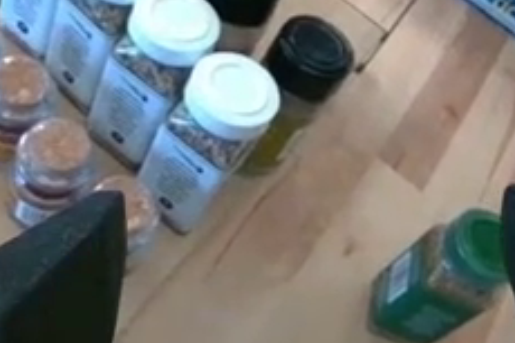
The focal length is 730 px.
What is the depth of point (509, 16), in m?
0.72
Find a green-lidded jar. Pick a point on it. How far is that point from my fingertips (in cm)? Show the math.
Where the fingertips would meet: at (307, 218), depth ≈ 11.0 cm
Green-lidded jar: at (442, 283), depth ≈ 41.1 cm
Ahead = object depth - fingertip depth = 41.1 - 11.0 = 30.1 cm
Right of the fingertips ≈ 10.5 cm
Down from the fingertips ≈ 9.0 cm
Distance = sqrt(ahead^2 + right^2 + down^2) = sqrt(30.1^2 + 10.5^2 + 9.0^2) = 33.1 cm
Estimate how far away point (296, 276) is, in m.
0.48
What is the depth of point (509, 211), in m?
0.10
